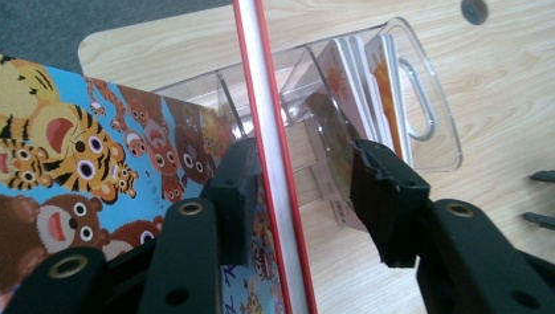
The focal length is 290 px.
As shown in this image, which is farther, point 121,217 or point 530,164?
point 530,164

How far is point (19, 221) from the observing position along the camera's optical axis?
0.09m

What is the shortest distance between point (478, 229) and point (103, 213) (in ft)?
0.44

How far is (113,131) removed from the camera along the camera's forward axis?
0.482 feet

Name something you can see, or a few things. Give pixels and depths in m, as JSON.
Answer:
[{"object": "animal-print book", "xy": [81, 163], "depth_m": 0.121}, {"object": "looped handle", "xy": [420, 98], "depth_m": 0.250}]

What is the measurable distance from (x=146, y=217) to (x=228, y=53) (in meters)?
0.26

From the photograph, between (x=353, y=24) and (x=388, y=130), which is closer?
(x=388, y=130)

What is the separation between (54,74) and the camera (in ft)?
0.41

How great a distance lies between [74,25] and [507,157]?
4.223 feet

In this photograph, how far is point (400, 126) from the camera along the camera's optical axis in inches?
9.37

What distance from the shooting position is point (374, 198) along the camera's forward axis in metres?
0.09

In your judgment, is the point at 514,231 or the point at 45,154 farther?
the point at 514,231

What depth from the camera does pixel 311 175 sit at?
358mm

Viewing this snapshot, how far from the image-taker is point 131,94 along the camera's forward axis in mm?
175

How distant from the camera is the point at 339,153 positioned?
0.27 m

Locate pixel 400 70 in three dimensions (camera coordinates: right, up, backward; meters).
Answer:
(0.110, 0.077, -0.255)

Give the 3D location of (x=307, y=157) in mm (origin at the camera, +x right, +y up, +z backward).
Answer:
(38, 0, -360)

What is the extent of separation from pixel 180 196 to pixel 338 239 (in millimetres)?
232
